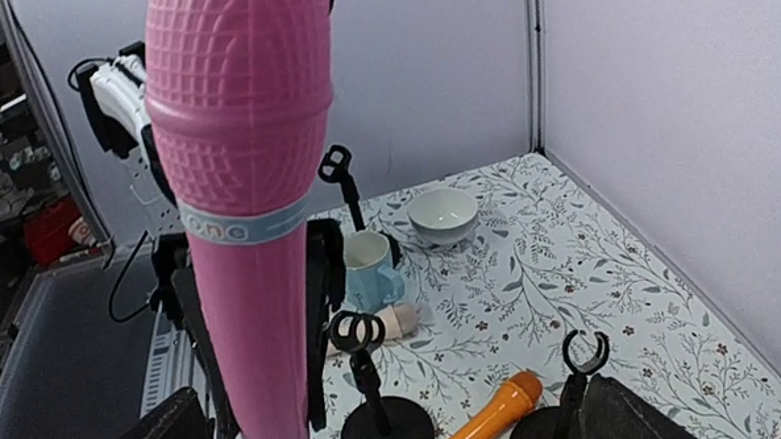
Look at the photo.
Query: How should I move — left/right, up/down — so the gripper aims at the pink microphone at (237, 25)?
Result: 30 mm to the left / 81 mm up
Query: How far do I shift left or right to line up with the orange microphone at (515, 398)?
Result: 142 mm to the right
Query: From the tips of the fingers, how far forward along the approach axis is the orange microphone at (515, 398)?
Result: 248 mm
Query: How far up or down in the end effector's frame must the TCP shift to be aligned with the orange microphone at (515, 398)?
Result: 328 mm down
